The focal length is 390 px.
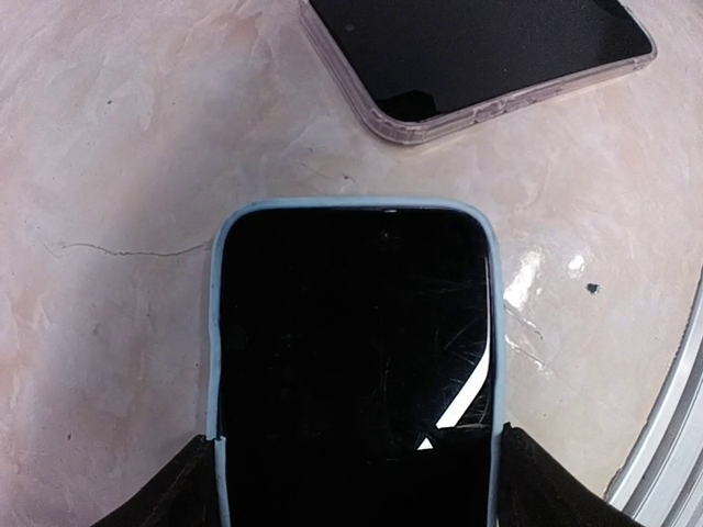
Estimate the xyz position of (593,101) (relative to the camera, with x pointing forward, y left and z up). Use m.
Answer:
(0.122, -0.094, 0.063)

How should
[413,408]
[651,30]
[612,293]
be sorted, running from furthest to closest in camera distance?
[651,30]
[612,293]
[413,408]

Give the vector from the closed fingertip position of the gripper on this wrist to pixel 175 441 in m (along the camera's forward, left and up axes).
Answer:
(0.003, 0.053, -0.001)

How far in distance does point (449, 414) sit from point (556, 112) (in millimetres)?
109

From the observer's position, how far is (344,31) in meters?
0.111

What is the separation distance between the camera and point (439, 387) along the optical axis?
0.089m

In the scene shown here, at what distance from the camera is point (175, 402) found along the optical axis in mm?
99

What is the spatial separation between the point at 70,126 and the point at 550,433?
0.196 metres

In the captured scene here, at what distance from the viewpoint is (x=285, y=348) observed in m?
0.090

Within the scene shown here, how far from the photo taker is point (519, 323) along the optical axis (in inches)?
4.19

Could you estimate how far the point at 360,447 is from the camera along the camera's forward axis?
8.6 centimetres

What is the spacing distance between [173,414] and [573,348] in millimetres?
122

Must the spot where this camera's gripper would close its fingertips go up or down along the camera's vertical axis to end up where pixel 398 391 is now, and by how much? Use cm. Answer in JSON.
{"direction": "up", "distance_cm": 2.0}

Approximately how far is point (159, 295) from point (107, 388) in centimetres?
3.5

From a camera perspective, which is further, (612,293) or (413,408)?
(612,293)

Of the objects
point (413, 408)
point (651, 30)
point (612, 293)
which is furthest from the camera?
point (651, 30)

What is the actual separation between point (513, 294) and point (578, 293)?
24 millimetres

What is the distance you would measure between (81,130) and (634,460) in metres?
0.232

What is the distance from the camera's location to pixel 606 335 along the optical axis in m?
0.107

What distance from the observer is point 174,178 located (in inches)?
4.33

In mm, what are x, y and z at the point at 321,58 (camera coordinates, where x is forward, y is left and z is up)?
(119, 11, 70)

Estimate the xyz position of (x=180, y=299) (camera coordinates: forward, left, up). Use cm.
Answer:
(10.4, 4.9, -1.0)

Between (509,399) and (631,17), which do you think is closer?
(509,399)

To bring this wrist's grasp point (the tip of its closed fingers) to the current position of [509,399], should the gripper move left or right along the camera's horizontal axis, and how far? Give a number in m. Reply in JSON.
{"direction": "right", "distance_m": 0.044}

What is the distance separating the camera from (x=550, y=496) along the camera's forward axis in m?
0.061

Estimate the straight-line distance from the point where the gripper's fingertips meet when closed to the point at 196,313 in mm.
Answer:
59

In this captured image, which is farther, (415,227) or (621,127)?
(621,127)
